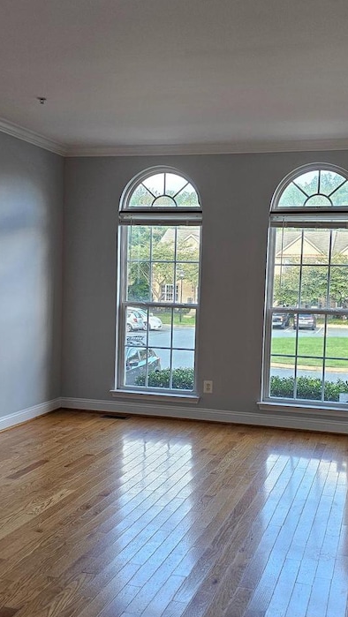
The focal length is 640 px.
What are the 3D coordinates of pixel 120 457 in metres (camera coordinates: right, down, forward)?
(-0.41, 1.16, 4.92)

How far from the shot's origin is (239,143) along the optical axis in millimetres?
6027

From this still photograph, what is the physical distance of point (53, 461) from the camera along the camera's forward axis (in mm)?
4780

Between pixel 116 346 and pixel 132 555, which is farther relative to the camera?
pixel 116 346

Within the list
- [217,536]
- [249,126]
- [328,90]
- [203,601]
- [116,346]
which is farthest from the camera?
[116,346]

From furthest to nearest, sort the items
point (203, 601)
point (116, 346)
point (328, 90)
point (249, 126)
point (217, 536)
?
point (116, 346) → point (249, 126) → point (328, 90) → point (217, 536) → point (203, 601)

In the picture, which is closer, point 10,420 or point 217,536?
point 217,536

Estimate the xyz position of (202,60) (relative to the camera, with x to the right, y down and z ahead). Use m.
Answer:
(0.17, -1.44, 3.79)

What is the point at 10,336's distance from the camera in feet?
19.1

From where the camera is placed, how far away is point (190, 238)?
20.9ft

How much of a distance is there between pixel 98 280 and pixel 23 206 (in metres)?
1.10

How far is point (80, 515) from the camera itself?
3.66 metres

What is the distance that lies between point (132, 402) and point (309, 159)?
2.93 meters

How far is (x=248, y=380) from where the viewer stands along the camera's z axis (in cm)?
613

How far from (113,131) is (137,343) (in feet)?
6.94

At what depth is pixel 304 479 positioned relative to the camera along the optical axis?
14.7 feet

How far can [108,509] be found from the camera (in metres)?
3.76

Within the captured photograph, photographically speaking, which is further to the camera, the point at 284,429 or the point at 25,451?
the point at 284,429

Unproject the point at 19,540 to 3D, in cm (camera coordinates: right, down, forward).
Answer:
(-79, 120, 327)

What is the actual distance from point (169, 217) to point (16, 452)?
2.73 meters

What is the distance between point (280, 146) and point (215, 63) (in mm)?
2214

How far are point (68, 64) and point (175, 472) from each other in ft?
9.16

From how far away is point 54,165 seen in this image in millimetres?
6475
